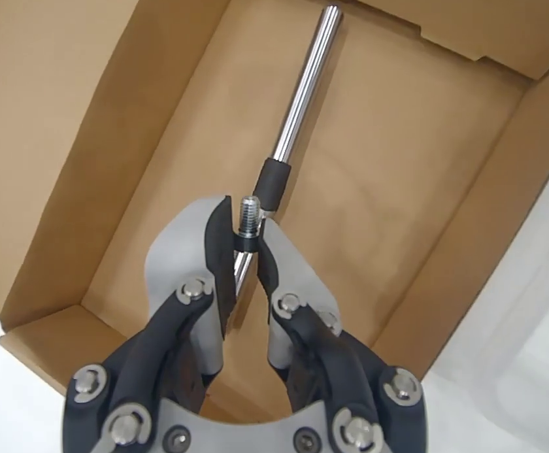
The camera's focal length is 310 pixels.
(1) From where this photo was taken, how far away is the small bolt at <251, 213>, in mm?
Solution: 128 millimetres.
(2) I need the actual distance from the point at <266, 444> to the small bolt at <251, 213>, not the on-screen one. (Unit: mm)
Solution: 83 millimetres.
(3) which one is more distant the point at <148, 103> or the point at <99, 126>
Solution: The point at <148, 103>.
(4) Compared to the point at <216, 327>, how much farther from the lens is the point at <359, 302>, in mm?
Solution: 125 millimetres.
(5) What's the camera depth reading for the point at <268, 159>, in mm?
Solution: 216 millimetres.
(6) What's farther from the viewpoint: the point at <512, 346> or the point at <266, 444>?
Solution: The point at <512, 346>.
